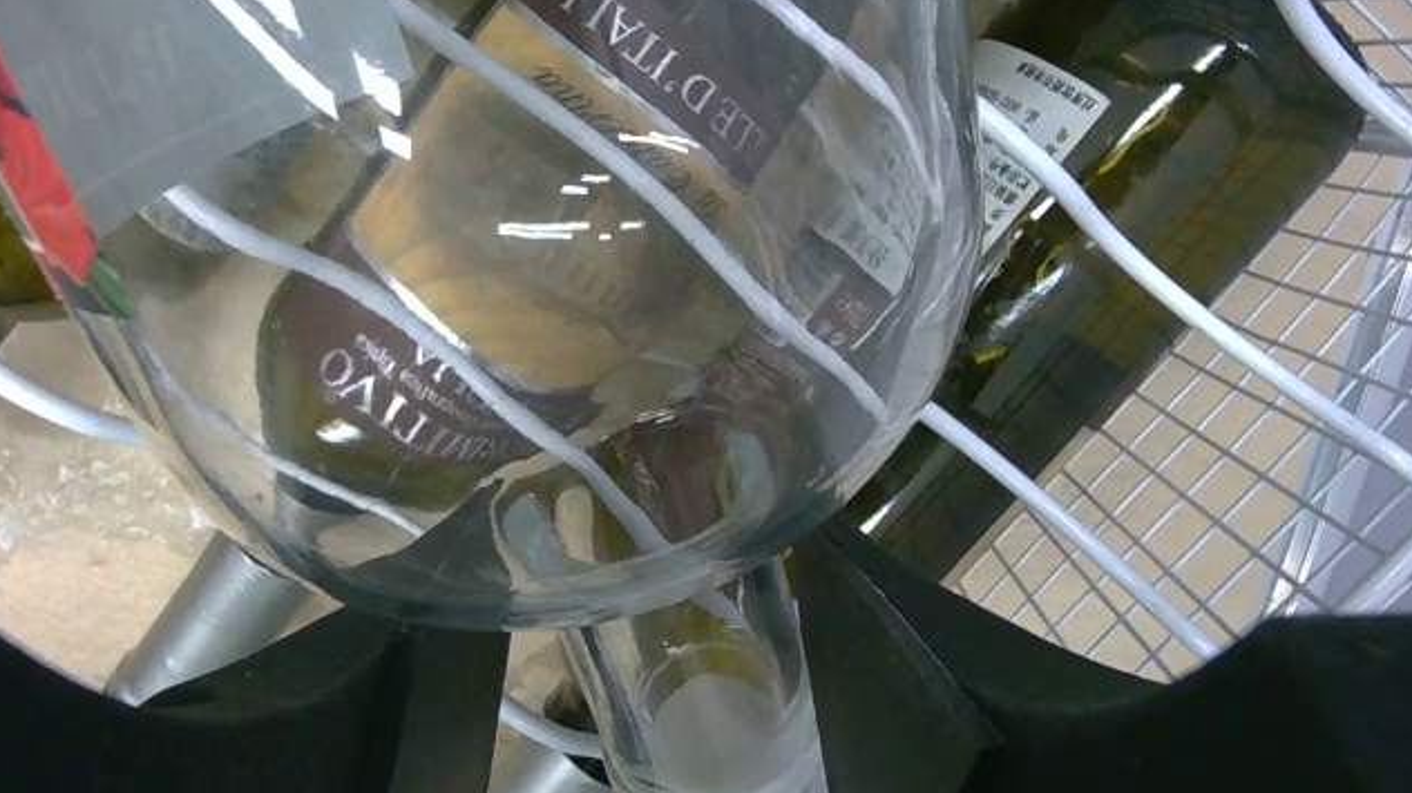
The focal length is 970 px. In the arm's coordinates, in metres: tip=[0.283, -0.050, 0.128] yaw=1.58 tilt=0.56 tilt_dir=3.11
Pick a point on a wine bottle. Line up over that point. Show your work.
Wine bottle: pixel (1142, 61)
Going straight down, the gripper lands at: (643, 338)
Offset right in the image ≈ 0.095 m
Offset up in the image ≈ 0.071 m
Image right, in the arm's axes = (cos(yaw), sin(yaw)) = (cos(1.58), sin(1.58)) = (-0.009, 1.000)
Image up, in the arm's axes = (-sin(yaw), cos(yaw)) = (-1.000, -0.009)
Move = offset right × image right + offset up × image up = 0.095 × (-0.009, 1.000) + 0.071 × (-1.000, -0.009) = (-0.072, 0.094) m
New position = tip + move = (0.283, -0.050) + (-0.072, 0.094) = (0.211, 0.044) m
Length of the move = √((-0.072)² + 0.094²) = 0.118 m
Lined up already (within 0.02 m)? 0.118 ≥ 0.02, so no
